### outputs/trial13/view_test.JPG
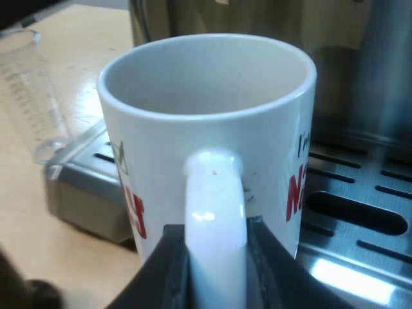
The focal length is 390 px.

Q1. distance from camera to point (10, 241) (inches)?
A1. 12.0in.

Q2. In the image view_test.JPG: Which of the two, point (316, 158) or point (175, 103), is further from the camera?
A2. Point (316, 158).

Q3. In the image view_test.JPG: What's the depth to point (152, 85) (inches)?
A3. 7.0in.

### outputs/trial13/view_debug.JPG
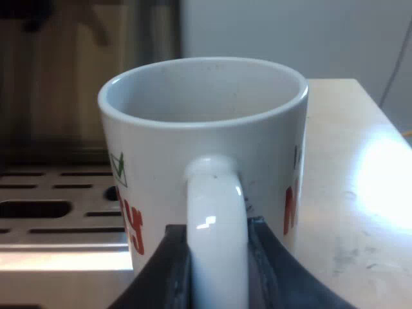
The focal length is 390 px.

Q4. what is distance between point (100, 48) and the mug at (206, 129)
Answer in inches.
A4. 8.3in.

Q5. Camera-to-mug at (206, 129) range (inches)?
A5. 5.0in.

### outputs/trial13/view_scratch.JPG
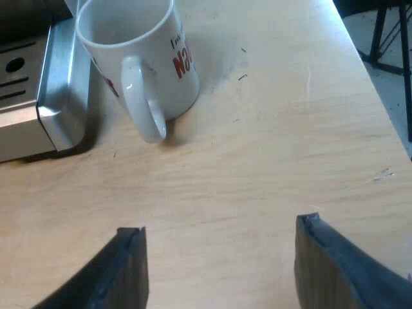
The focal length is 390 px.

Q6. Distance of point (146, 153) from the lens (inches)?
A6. 13.9in.

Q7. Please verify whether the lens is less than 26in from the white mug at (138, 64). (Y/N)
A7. Y.

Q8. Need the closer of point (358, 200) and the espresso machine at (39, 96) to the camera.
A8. Point (358, 200).

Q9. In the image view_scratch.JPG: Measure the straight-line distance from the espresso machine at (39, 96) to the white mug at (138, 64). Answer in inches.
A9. 4.0in.

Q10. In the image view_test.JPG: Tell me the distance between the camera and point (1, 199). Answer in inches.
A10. 13.5in.

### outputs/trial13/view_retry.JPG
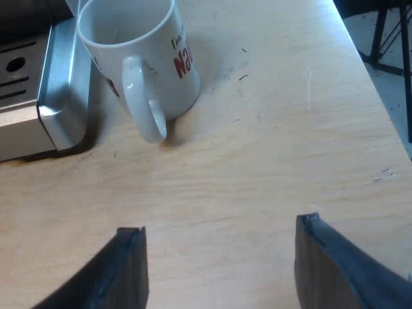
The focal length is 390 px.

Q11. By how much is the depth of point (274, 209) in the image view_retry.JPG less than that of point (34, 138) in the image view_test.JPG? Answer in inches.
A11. 2.3in.

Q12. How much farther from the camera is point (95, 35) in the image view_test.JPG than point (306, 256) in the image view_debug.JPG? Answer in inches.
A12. 11.6in.

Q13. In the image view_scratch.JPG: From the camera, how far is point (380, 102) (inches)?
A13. 13.2in.

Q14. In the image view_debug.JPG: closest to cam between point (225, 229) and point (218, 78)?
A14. Point (225, 229).

